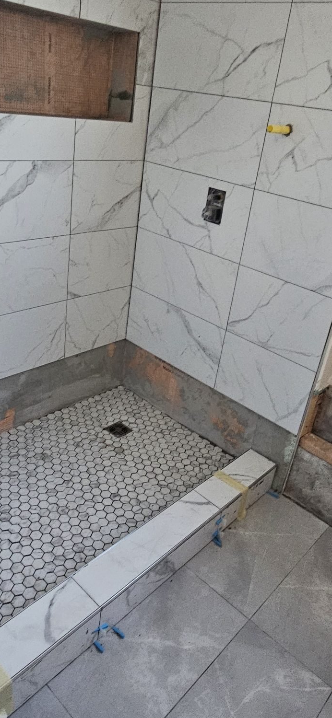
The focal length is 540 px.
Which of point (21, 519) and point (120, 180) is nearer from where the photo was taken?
point (21, 519)

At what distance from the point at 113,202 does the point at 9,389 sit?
1.07 metres

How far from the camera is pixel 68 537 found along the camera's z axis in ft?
7.16

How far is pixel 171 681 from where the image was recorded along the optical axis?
70.6 inches

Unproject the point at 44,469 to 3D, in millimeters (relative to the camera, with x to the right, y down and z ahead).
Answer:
(-566, 510, 2522)

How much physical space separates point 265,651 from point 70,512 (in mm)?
927

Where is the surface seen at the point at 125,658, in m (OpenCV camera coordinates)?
(-0.14, 1.01, 1.84)

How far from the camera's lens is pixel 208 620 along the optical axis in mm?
1998

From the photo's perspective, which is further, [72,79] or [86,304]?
[86,304]

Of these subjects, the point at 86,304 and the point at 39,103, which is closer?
the point at 39,103

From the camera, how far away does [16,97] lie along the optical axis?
219 centimetres

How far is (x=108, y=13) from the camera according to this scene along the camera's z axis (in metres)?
2.27

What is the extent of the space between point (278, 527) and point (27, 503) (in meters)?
1.11

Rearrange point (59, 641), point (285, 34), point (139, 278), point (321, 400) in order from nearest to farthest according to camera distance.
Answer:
point (59, 641), point (285, 34), point (321, 400), point (139, 278)

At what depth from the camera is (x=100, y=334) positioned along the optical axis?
9.82 ft

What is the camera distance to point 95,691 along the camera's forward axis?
174 centimetres

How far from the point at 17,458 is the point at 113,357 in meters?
0.87

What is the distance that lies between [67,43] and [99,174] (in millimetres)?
563

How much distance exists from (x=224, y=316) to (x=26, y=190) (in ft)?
3.54

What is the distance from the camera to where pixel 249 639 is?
1.95 metres

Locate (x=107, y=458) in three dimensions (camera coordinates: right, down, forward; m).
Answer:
(-0.29, 0.48, 2.65)

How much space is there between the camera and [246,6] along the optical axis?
7.01 feet

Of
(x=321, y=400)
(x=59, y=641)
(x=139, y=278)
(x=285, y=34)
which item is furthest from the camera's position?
(x=139, y=278)
